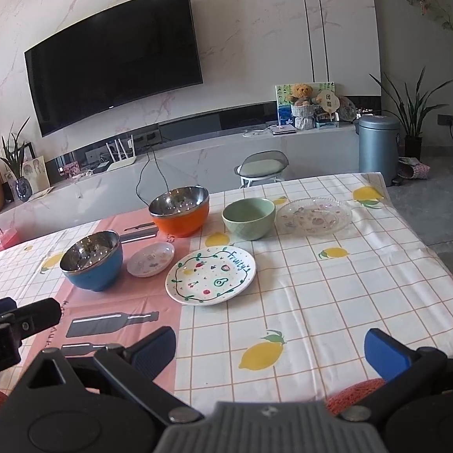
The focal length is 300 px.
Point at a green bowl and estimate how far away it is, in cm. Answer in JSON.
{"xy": [250, 225], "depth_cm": 48.1}
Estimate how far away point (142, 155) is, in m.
1.64
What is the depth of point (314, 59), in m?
1.49
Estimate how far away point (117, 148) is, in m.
1.64
